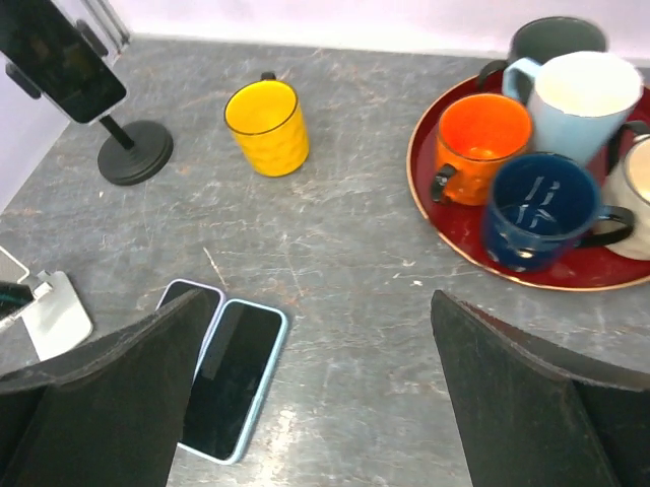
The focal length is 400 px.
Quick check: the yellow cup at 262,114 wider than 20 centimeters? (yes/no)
no
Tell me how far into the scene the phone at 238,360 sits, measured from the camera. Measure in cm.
39.9 centimeters
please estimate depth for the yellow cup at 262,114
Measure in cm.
50.4 centimeters
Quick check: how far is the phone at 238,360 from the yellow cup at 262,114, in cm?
30.2 centimeters
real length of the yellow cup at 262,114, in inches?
4.5 inches
